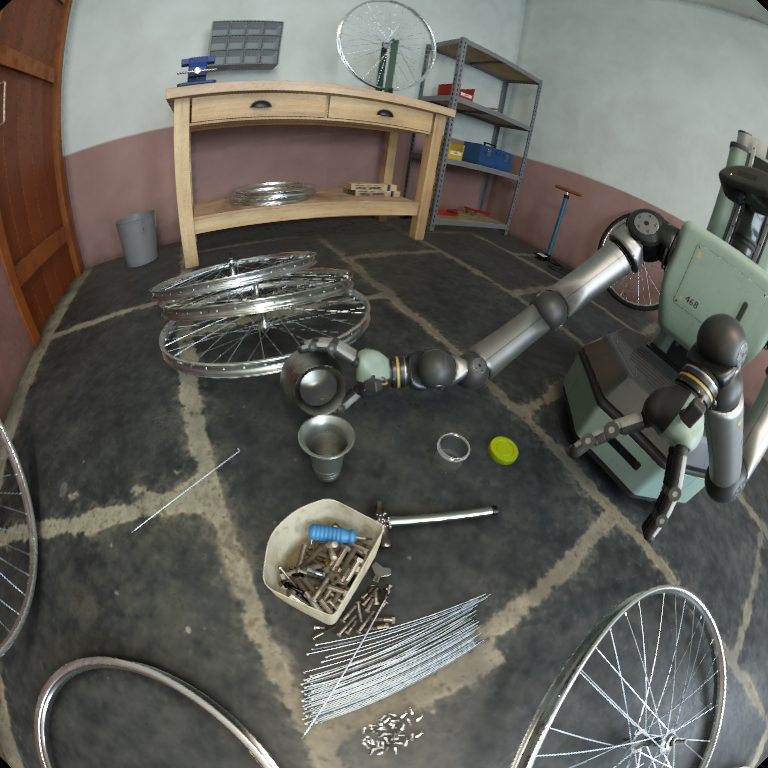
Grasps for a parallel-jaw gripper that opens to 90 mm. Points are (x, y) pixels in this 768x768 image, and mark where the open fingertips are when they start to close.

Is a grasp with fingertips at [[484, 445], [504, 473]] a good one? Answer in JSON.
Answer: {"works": false, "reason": "slips"}

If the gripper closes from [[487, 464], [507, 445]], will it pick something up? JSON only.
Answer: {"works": false, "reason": "finger_hits_object"}

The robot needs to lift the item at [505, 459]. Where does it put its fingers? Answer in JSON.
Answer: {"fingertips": [[486, 442], [518, 462]]}

